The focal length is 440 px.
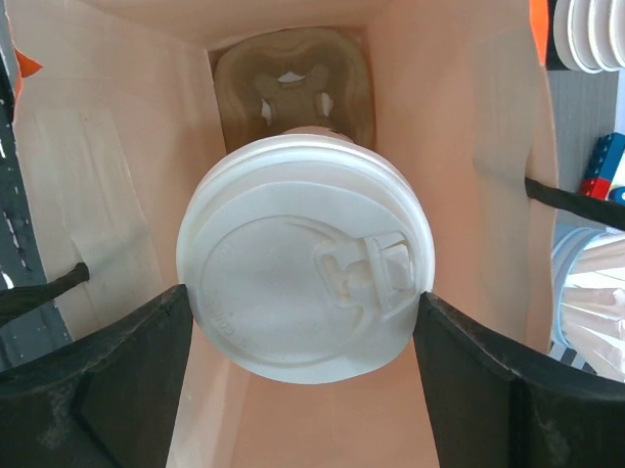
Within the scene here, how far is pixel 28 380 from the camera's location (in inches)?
2.78

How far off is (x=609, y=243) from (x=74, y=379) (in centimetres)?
38.4

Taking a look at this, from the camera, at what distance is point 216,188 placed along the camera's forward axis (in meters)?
0.130

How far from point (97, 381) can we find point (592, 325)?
1.168ft

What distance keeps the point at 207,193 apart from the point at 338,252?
0.139 ft

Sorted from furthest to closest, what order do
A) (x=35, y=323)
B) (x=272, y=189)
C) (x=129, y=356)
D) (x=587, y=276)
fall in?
(x=587, y=276)
(x=35, y=323)
(x=272, y=189)
(x=129, y=356)

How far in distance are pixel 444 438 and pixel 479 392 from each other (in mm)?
30

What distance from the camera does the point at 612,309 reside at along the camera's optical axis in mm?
313

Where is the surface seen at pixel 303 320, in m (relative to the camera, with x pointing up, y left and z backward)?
(-0.028, 0.003, -0.141)

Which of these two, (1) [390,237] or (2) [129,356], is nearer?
(2) [129,356]

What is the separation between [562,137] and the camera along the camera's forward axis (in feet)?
1.876

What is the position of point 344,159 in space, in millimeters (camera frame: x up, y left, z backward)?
(21, -9, -127)

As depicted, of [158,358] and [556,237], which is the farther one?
[556,237]

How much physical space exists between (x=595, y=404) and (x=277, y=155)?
95 millimetres

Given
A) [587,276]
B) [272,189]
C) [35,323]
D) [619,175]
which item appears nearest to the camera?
[272,189]

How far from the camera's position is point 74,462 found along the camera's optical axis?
0.236ft

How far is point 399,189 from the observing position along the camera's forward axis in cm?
13.1

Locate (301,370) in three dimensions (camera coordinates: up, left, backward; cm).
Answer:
(-4.7, 0.4, -15.0)

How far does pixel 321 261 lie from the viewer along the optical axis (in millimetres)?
132

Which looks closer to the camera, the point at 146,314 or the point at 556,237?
the point at 146,314

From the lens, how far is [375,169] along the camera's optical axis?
0.423 ft

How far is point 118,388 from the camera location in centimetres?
8.9

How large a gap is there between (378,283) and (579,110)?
0.579 meters
